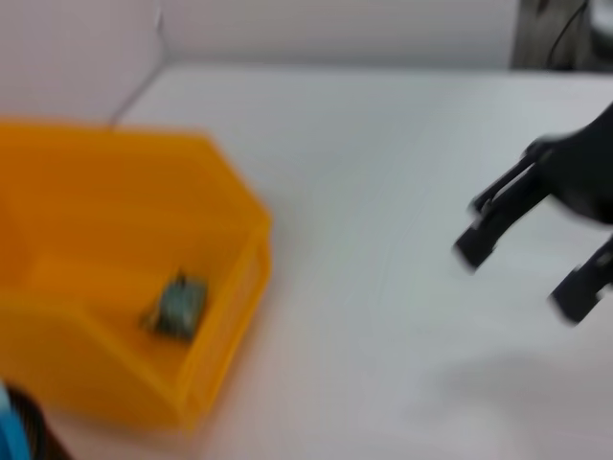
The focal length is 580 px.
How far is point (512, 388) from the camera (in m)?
0.339
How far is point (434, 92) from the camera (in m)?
0.578
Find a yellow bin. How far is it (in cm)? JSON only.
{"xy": [109, 213], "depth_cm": 41.7}
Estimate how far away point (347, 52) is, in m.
0.670
